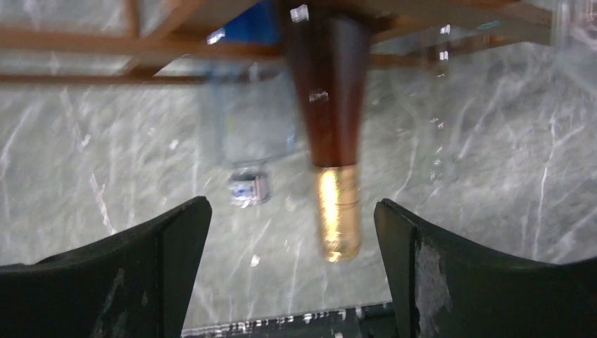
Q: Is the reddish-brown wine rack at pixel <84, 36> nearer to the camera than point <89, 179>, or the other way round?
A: The reddish-brown wine rack at pixel <84, 36>.
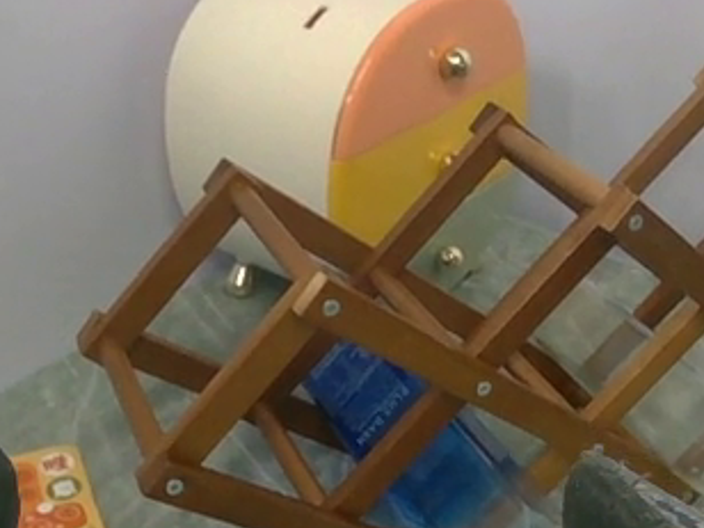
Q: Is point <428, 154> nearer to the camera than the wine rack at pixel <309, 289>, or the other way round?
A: The wine rack at pixel <309, 289>.
